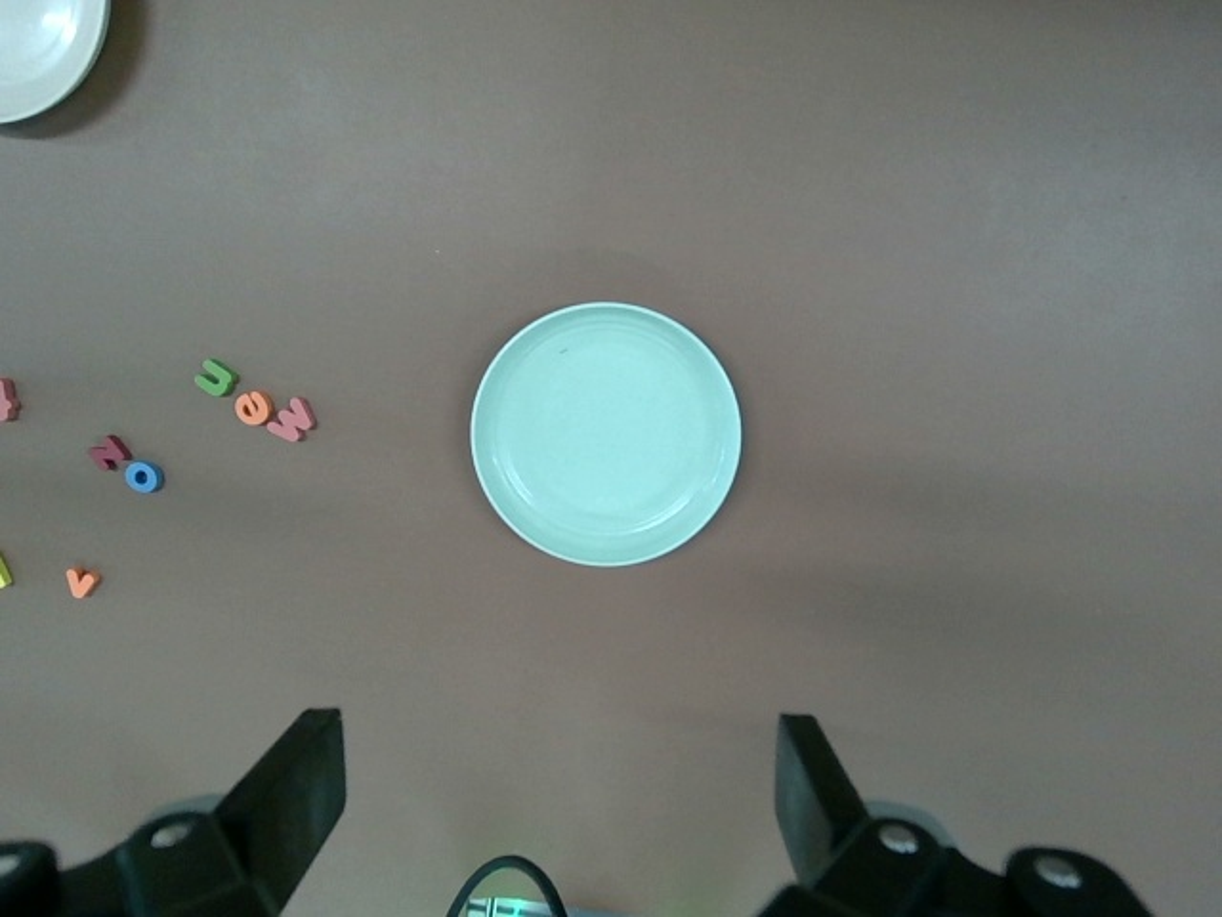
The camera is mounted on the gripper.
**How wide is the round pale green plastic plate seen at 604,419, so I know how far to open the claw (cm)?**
Somewhere near 19.7 centimeters.

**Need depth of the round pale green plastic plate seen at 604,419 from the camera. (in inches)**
About 22.1 inches.

